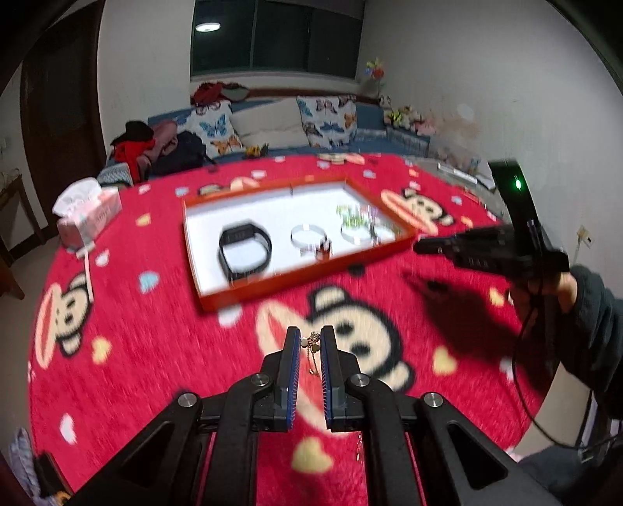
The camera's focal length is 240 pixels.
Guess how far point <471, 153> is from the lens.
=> 1521mm
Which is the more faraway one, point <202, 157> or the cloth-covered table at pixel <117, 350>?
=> point <202, 157>
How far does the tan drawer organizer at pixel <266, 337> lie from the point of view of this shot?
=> no tan drawer organizer in view
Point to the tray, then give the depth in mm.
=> <304, 277>, 265mm
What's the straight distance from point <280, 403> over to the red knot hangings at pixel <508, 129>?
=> not visible
